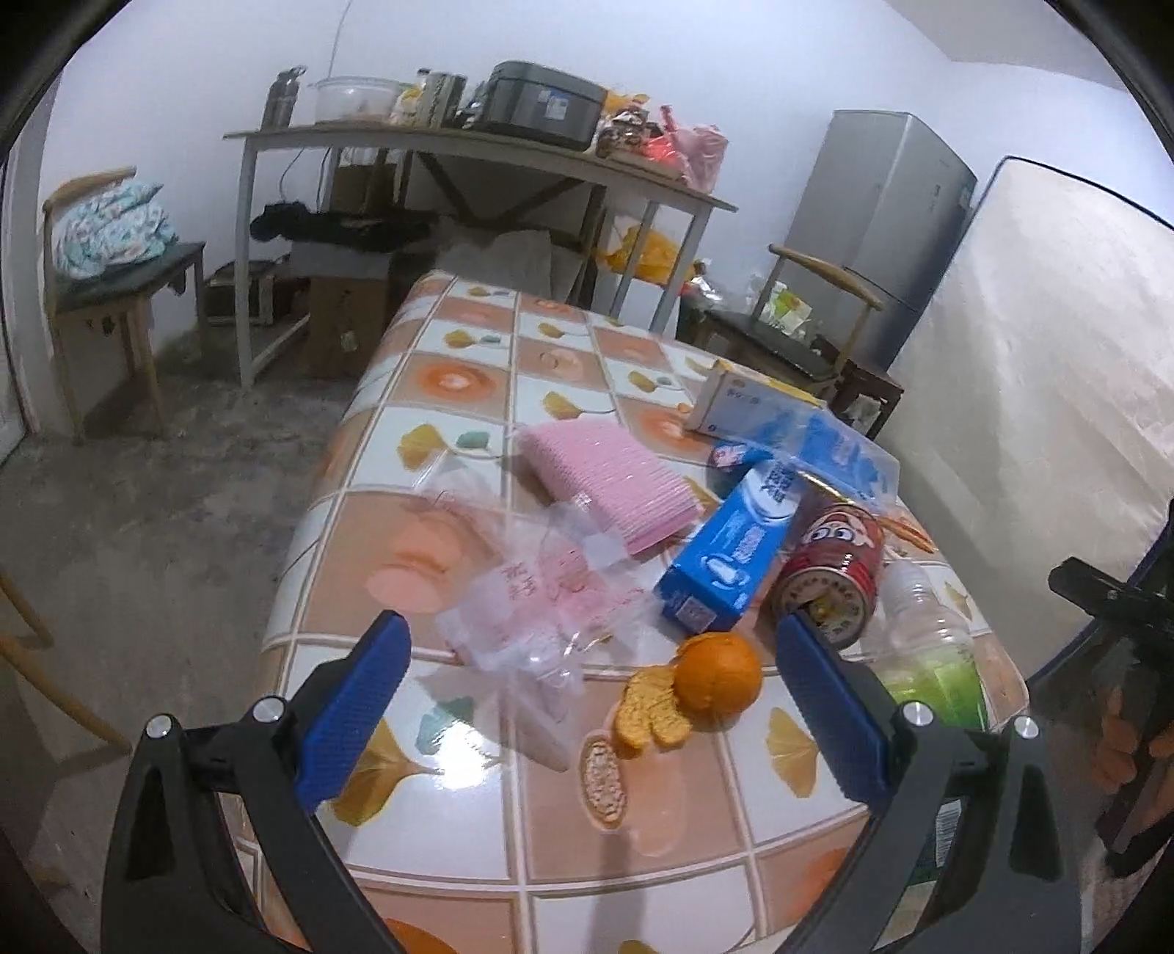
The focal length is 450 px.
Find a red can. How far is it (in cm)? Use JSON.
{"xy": [829, 574], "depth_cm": 22.1}
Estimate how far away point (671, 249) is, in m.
1.919
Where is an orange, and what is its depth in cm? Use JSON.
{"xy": [719, 671], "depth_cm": 18.6}
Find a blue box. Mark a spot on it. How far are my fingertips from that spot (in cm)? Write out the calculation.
Where the fingertips would meet: at (589, 610), depth ≈ 13.1 cm
Blue box: at (711, 584), depth ≈ 21.9 cm
Ahead = object depth − fingertip depth = 21.9 − 13.1 = 8.8 cm
Right of the fingertips ≈ 6.1 cm
Down from the fingertips ≈ 1.2 cm
Distance = √(ahead² + right² + down²) = √(8.8² + 6.1² + 1.2²) = 10.8 cm
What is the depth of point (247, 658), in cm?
52.8
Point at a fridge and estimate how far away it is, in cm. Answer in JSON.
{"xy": [882, 210], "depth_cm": 133.8}
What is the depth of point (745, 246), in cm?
201.8
